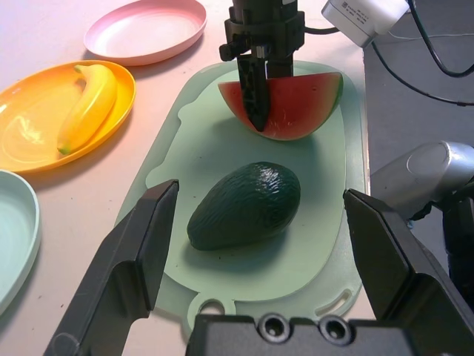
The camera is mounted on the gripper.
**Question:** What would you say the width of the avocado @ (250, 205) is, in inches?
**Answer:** 2.0in

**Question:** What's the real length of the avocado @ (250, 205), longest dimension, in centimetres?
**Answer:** 8.5cm

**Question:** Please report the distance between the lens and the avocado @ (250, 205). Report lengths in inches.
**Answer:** 7.7in

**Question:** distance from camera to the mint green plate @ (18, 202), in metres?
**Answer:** 0.273m

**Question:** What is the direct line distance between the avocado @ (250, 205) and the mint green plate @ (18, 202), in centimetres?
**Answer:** 22.9cm

